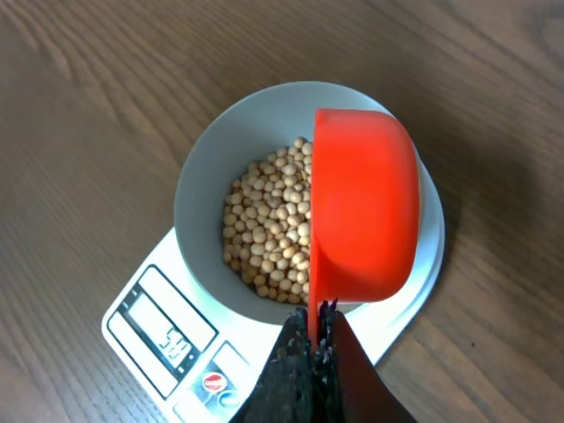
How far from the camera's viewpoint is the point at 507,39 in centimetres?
25.5

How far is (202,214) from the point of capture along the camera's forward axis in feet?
0.68

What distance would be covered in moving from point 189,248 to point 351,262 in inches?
4.41

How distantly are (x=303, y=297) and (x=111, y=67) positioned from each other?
0.924 feet

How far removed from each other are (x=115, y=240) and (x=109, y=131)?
0.10 m

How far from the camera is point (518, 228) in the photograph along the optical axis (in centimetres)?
22.2

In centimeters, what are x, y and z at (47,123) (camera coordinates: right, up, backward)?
(-20.9, 7.8, -35.0)

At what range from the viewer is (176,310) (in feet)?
0.81

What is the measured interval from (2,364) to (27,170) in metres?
0.16

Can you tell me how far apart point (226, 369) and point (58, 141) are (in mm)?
250

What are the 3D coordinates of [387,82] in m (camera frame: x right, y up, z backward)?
(0.076, 0.093, -0.271)

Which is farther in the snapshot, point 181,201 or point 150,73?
point 150,73

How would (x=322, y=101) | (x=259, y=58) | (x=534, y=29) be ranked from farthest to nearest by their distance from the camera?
1. (x=259, y=58)
2. (x=534, y=29)
3. (x=322, y=101)

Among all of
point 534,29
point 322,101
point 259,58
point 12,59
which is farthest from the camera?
point 12,59

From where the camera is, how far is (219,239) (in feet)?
0.70

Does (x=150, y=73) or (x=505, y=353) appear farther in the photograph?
(x=150, y=73)

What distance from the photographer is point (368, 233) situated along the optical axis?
9.5 centimetres

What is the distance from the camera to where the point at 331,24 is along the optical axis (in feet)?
0.98

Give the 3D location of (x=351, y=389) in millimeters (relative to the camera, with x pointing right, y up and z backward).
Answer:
(11, -28, -60)

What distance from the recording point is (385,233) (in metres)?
0.10

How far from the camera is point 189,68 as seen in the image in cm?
32.4

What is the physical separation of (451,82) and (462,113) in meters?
0.03

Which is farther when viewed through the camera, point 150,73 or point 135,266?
point 150,73
